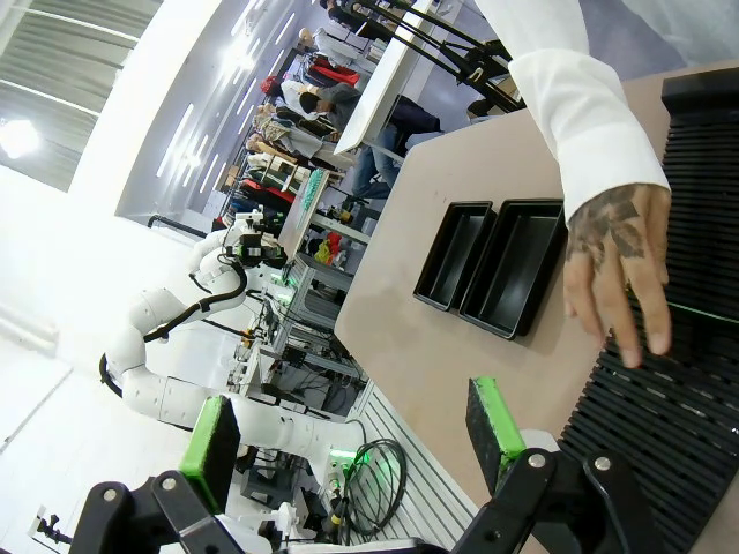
Q: I'm wondering how far the trays at (521, 268) is from the spot at pixel (253, 34). A rough figure will do.
A: 6.3 metres
Q: I'm wondering how far the spot at pixel (413, 161) is from the spot at pixel (528, 507). A rough figure will do.
A: 1.1 metres
Q: I'm wondering how far the spot at pixel (143, 428) is from the spot at pixel (151, 201). A rough figure will do.
A: 2.8 metres
Q: I'm wondering how far the spot at pixel (232, 322) is from the spot at pixel (607, 471). A rough figure will do.
A: 3.4 metres
Q: Is it more than 0.7 metres from the camera to the trays at (521, 268)? True or false?
A: False
Q: Nearer to camera: the spot at pixel (607, 471), or the spot at pixel (143, 428)?
A: The spot at pixel (607, 471)
